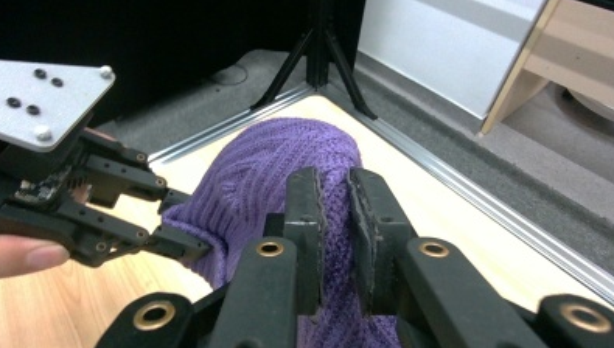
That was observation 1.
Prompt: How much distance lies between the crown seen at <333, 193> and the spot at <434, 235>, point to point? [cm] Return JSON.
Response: {"value_cm": 39}

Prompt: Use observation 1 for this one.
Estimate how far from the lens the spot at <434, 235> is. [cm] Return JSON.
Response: {"value_cm": 45}

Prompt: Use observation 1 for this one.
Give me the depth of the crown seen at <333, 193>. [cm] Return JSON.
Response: {"value_cm": 11}

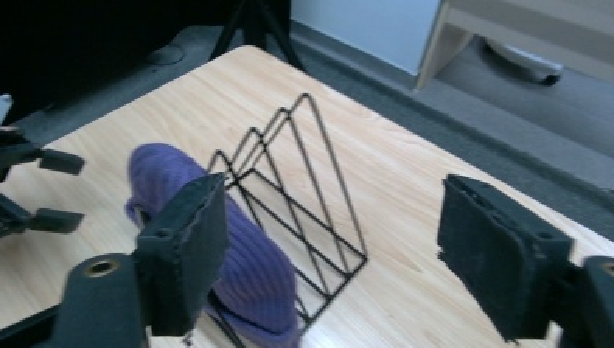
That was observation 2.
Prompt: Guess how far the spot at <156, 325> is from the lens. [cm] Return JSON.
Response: {"value_cm": 7}

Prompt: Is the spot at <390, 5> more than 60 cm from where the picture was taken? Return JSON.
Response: {"value": true}

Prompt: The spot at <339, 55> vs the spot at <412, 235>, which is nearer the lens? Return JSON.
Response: {"value": "spot at <412, 235>"}

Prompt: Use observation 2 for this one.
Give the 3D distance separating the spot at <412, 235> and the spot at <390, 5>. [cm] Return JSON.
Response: {"value_cm": 125}

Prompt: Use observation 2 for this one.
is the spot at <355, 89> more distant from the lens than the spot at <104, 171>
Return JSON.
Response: {"value": true}

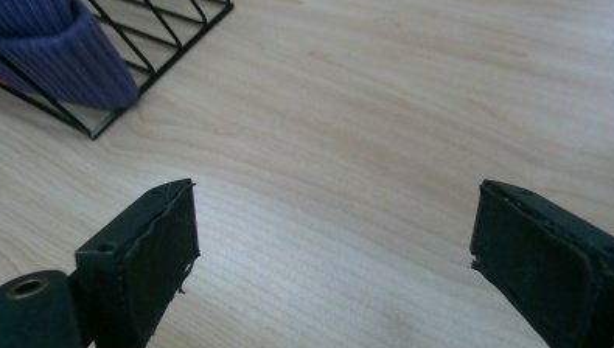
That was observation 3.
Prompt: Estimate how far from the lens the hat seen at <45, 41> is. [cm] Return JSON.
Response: {"value_cm": 18}

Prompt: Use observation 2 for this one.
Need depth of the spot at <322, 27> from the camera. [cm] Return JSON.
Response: {"value_cm": 167}

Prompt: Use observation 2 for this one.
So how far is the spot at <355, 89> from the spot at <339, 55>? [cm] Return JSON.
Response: {"value_cm": 25}

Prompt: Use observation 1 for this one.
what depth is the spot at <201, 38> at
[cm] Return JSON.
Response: {"value_cm": 144}

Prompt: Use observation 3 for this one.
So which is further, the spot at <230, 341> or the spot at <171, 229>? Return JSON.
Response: {"value": "spot at <230, 341>"}

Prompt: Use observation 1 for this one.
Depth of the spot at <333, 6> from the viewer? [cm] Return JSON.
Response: {"value_cm": 136}

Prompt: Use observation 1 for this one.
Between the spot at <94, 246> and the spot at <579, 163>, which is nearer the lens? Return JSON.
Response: {"value": "spot at <94, 246>"}

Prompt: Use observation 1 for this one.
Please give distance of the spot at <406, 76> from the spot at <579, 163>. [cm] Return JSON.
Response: {"value_cm": 78}

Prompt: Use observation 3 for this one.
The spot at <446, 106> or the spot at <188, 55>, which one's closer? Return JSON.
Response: {"value": "spot at <446, 106>"}

